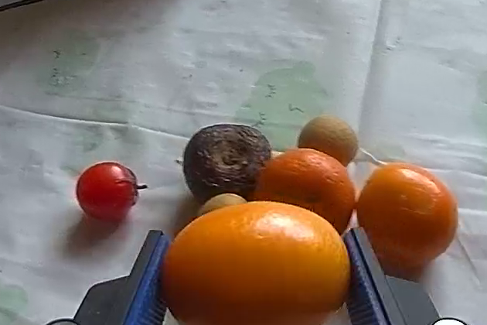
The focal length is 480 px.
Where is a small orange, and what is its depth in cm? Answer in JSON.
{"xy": [301, 176], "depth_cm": 17.5}
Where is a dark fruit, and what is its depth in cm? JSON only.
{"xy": [223, 159], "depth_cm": 20.2}
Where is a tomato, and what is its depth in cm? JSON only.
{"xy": [107, 187], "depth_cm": 20.0}
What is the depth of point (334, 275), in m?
0.102
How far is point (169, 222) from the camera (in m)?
0.206
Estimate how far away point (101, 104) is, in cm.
26.9
